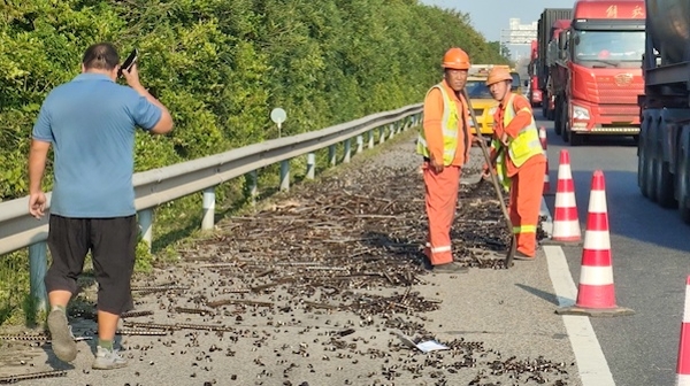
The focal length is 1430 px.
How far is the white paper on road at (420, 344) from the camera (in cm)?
851.6
